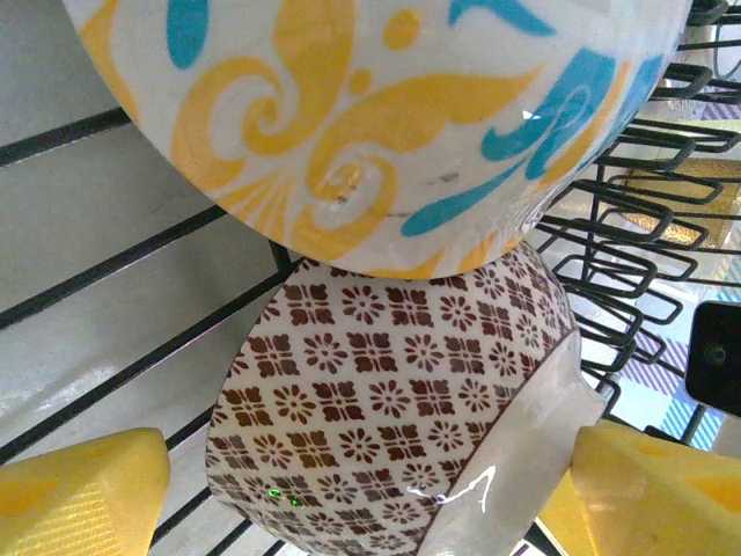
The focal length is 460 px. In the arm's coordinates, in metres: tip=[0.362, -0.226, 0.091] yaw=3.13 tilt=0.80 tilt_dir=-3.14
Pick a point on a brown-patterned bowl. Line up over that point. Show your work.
Brown-patterned bowl: at (397, 417)
Going straight down, the gripper lands at: (367, 451)
Offset right in the image ≈ -0.001 m
Offset up in the image ≈ 0.015 m
Image right, in the arm's axes = (cos(yaw), sin(yaw)) = (cos(3.13), sin(3.13)) = (-1.000, 0.012)
Image up, in the arm's axes = (-sin(yaw), cos(yaw)) = (-0.012, -1.000)
Move = offset right × image right + offset up × image up = -0.001 × (-1.000, 0.012) + 0.015 × (-0.012, -1.000) = (0.001, -0.015) m
Target = tip + move = (0.362, -0.226) + (0.001, -0.015) = (0.363, -0.241) m
Distance to move = √(0.001² + (-0.015)²) = 0.015 m
Lined up before moving (within 0.02 m)? 0.015 < 0.02, so yes
